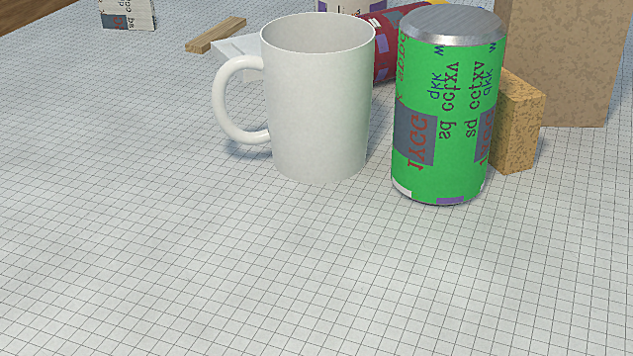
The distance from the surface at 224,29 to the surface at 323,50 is 25.2 centimetres.
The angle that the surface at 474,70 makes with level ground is 90 deg.
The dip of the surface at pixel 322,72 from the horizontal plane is 90 deg.
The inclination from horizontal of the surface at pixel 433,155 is 90 deg.
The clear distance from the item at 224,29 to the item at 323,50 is 20.2 centimetres.
